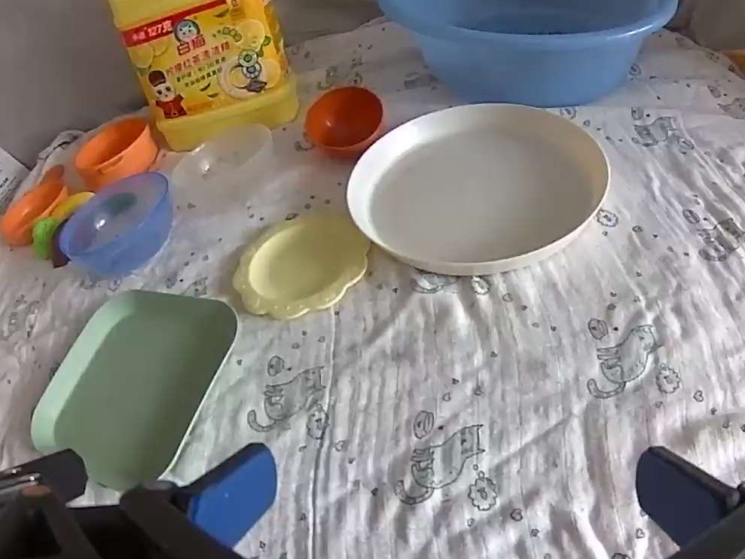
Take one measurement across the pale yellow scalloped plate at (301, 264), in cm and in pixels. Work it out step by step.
Real size ≈ 10.0 cm
Edge pixels: (234, 288), (370, 243)
Size in the image = √((370 − 234)² + (288 − 243)²) = 143 px
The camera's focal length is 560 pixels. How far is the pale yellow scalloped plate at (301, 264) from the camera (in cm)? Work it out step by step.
Distance = focal length × real size / size in the image = 560 × 10.0 / 143 = 39.2 cm
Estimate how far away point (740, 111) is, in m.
0.453
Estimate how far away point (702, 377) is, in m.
0.286
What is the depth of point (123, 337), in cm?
35.7
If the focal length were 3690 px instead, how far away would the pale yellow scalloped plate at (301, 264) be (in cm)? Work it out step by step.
Distance = focal length × real size / size in the image = 3690 × 10.0 / 143 = 258.0 cm
